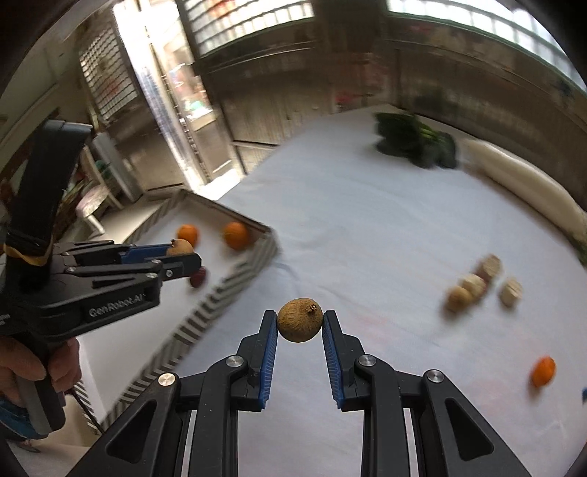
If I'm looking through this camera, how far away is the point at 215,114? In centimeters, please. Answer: 94.0 centimeters
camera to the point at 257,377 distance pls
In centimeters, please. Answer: 7.2 centimeters
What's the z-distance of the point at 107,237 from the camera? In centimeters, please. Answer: 190.3 centimeters
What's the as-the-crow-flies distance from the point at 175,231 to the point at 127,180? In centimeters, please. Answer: 253.6 centimeters
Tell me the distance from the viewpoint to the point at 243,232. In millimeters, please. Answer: 257 millimeters
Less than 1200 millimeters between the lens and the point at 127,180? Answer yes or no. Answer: no
